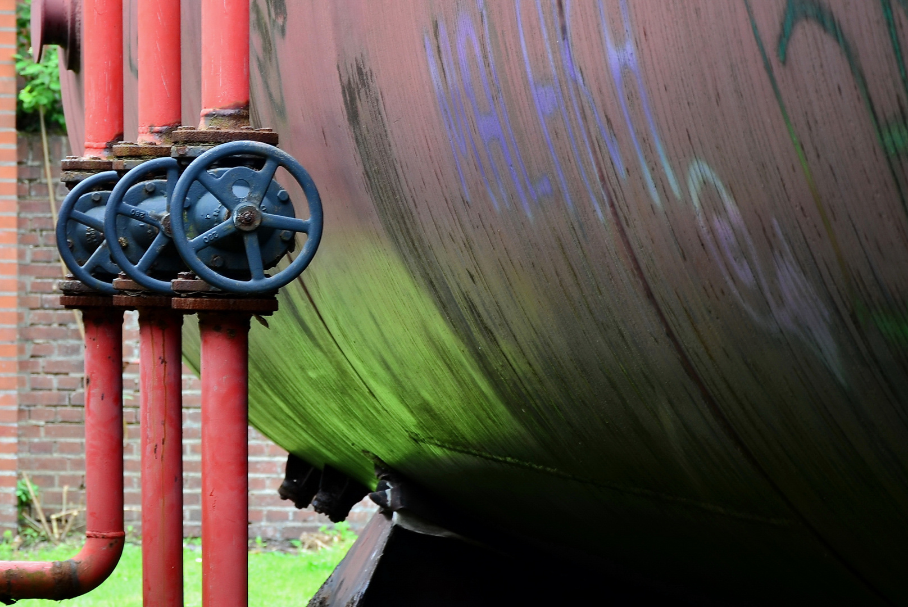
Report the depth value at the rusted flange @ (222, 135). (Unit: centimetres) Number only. 317.1
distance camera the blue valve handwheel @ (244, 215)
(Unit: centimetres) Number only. 305.2
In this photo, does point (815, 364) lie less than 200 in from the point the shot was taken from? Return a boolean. True
